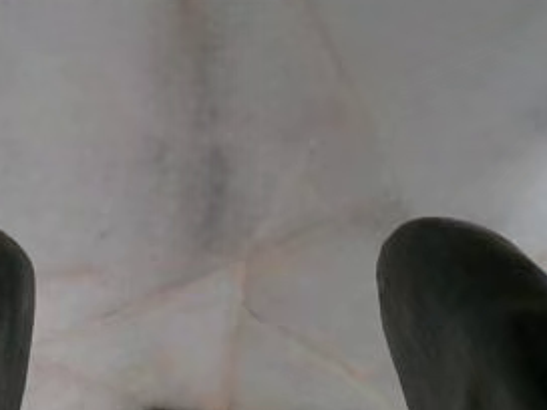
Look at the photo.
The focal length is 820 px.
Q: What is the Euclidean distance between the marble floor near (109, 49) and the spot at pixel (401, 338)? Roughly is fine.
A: 605 millimetres
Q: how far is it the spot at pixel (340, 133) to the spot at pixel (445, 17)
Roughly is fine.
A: 143 millimetres
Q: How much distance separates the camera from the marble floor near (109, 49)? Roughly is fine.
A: 675 millimetres
